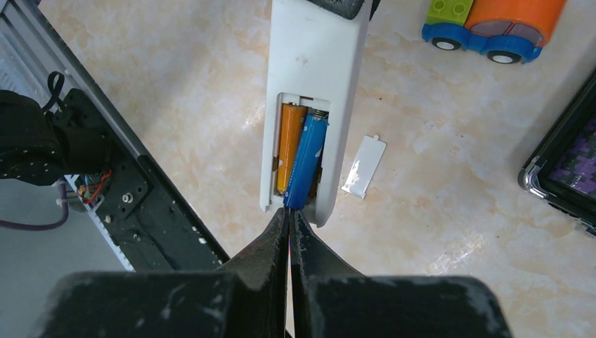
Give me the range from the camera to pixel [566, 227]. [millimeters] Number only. 259
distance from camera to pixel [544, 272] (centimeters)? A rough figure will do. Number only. 26
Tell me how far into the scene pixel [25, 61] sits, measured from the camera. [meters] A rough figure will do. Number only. 0.47
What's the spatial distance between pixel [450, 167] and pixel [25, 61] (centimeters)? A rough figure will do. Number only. 63
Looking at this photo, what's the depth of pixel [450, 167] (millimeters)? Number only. 287
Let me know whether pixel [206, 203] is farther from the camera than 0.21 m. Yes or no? Yes
